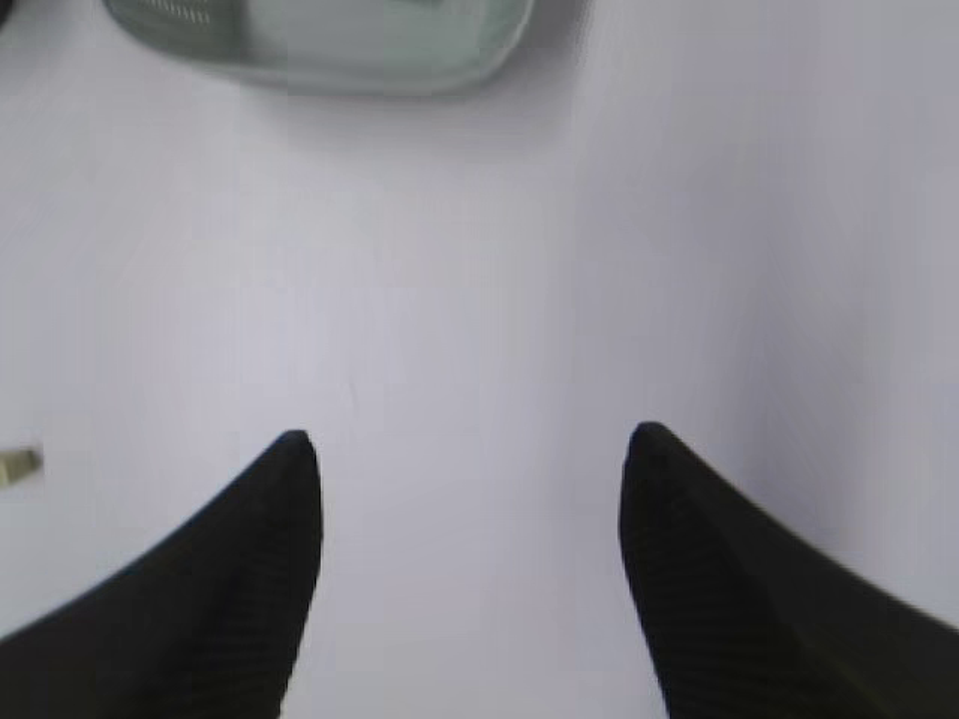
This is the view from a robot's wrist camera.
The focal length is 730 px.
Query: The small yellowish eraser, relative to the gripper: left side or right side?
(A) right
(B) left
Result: B
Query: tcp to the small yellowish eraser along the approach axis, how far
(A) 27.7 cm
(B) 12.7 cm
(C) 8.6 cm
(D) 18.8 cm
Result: D
